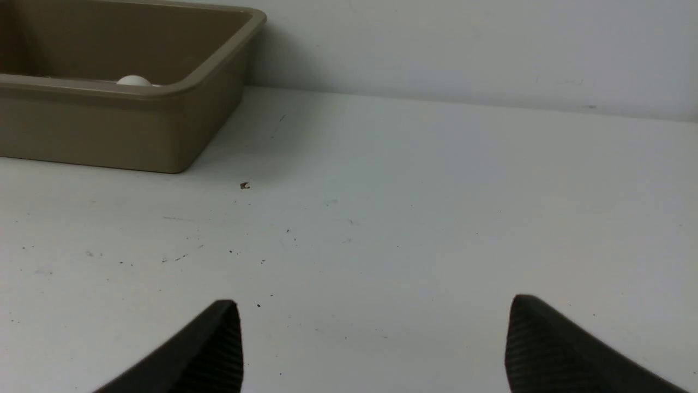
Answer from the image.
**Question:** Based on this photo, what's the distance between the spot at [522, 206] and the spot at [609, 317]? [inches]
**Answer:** 4.9 inches

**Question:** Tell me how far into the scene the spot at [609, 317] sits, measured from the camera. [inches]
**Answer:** 12.9 inches

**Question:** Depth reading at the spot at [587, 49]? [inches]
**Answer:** 21.6 inches

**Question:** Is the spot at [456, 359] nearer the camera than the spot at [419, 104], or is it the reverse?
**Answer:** The spot at [456, 359]

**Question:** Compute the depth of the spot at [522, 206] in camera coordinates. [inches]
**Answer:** 16.7 inches

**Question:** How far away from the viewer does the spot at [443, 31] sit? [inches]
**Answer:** 21.8 inches

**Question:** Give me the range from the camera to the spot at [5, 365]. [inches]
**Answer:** 10.9 inches

